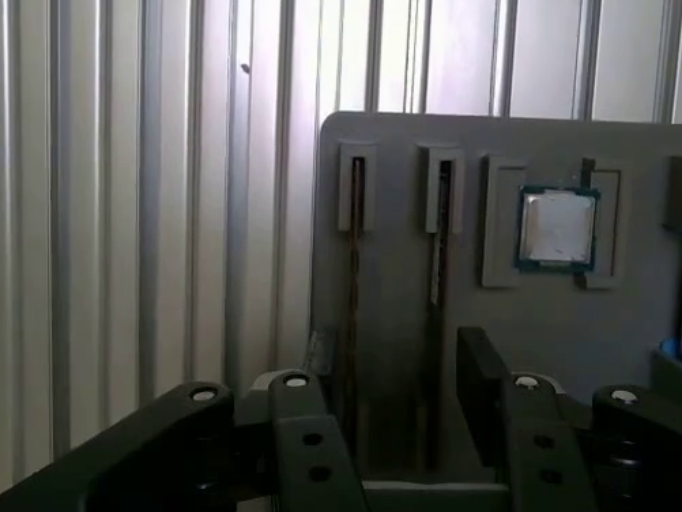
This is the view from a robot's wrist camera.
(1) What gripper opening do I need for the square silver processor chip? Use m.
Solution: 0.032
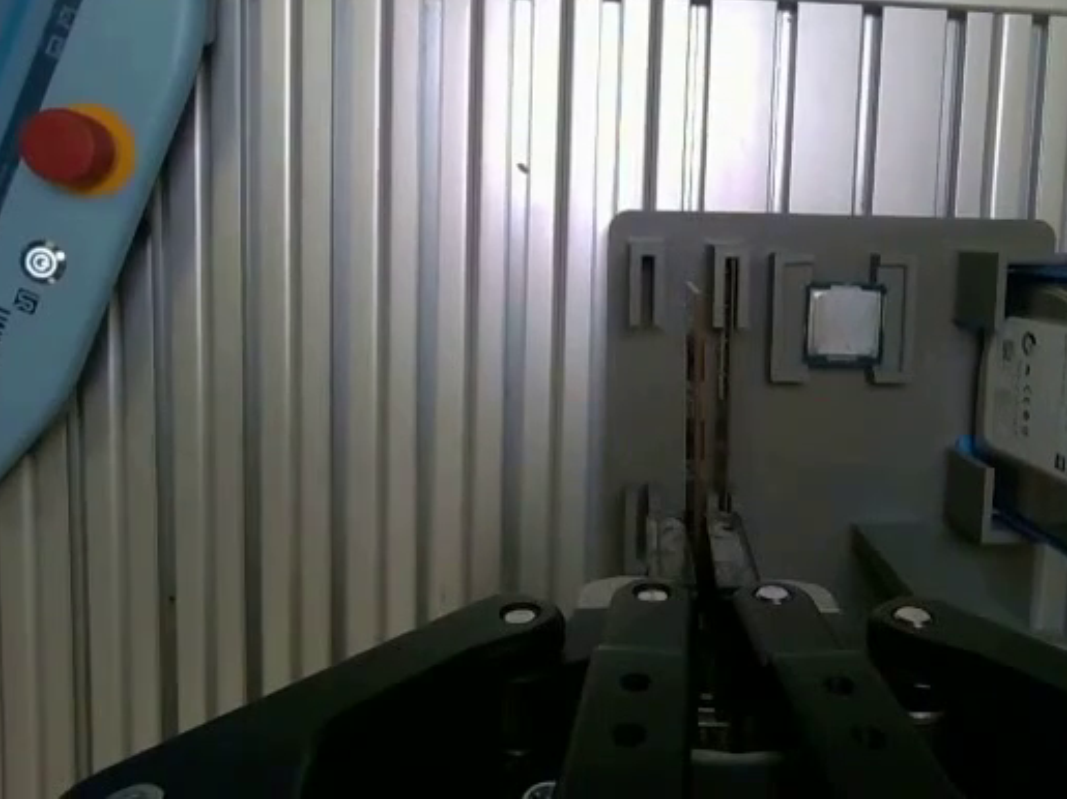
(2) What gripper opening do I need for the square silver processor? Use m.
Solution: 0.034
